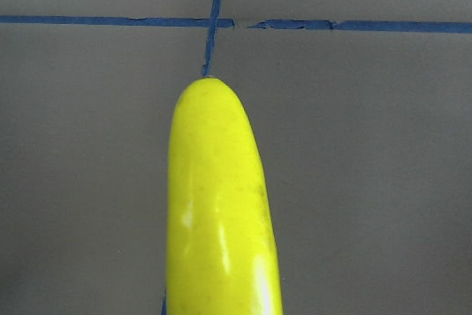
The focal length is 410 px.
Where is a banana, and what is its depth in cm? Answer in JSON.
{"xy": [225, 310], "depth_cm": 12.1}
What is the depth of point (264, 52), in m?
0.437
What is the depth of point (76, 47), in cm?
52.0
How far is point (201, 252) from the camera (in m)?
0.128
